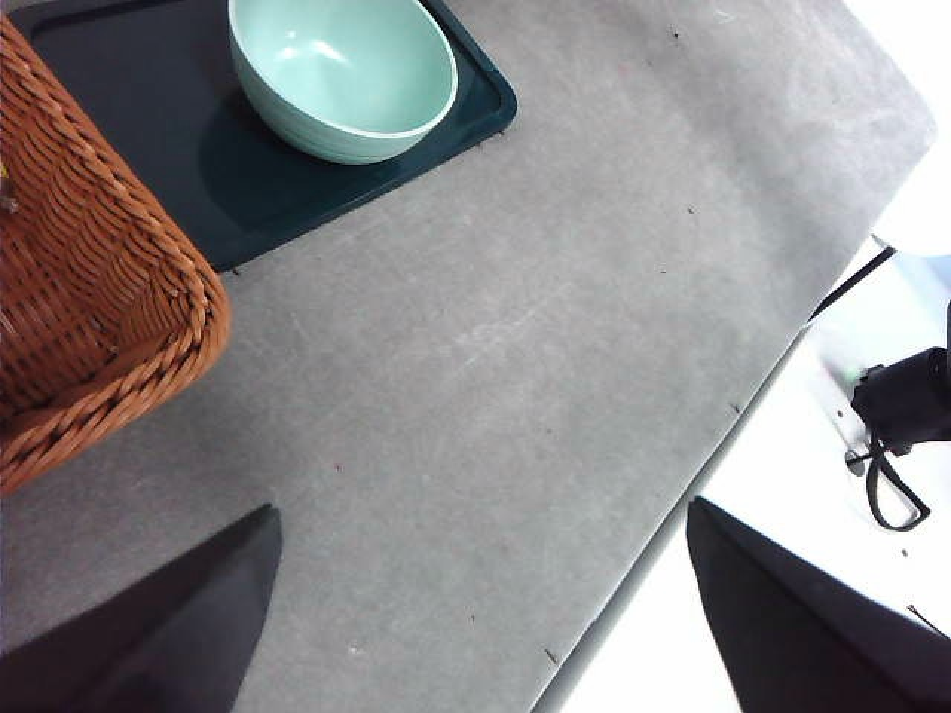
Compute the distance along the gripper's forward axis from the finger tips to the bowl at pixel [351, 80]. I need it in m.
Answer:
0.341 m.
Compute the distance along the gripper's forward axis from the finger tips to the brown wicker basket at pixel [116, 315]. I need it in m.
Answer:
0.169 m.
Compute the distance along the gripper's forward axis from the finger tips to the dark tray at pixel [143, 63]. I need it in m.
Answer:
0.283 m.
sideways offset the brown wicker basket at pixel [116, 315] vs gripper
I need it in m.
Answer:
Left: 0.157 m.
what correction lines the end effector up with the dark tray at pixel [143, 63]? horizontal and vertical
I need it in m.
Answer:
Left: 0.181 m; up: 0.091 m.
Estimate the left/right move needed to align the gripper with the bowl at pixel [351, 80]. I need it in m.
Answer:
Left: 0.084 m.
